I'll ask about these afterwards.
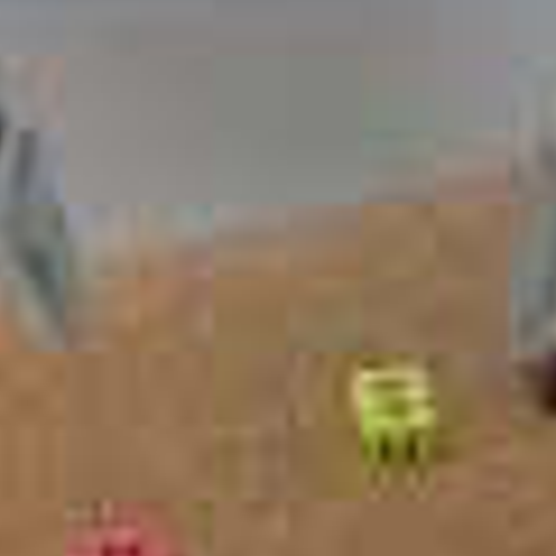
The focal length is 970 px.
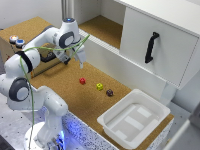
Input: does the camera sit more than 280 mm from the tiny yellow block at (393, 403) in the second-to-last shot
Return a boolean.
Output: true
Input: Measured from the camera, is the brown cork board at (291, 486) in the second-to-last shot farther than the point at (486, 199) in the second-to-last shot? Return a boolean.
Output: false
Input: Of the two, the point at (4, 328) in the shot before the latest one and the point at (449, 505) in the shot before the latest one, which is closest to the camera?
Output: the point at (449, 505) in the shot before the latest one
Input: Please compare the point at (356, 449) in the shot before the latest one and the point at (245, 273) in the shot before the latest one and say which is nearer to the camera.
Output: the point at (356, 449) in the shot before the latest one
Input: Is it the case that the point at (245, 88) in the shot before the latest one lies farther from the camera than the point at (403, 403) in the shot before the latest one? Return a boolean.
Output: true
